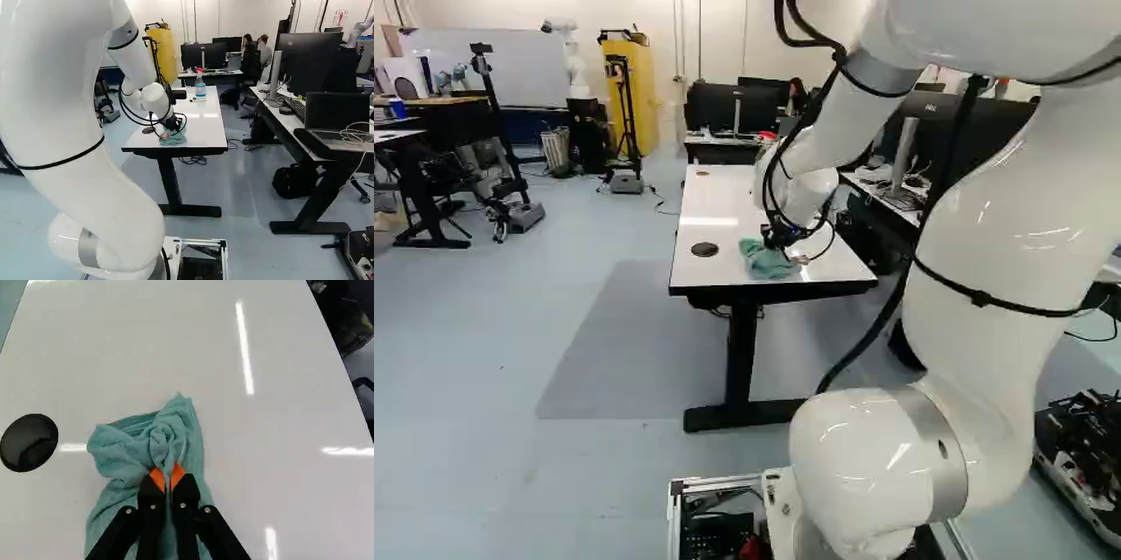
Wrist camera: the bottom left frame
For the round black disc @ (x=29, y=442), the width is 9.0 centimetres.
The round black disc @ (x=29, y=442) sits 23.2 centimetres from the camera.
Measured from the camera, the green towel @ (x=121, y=456) is 17.2 centimetres away.
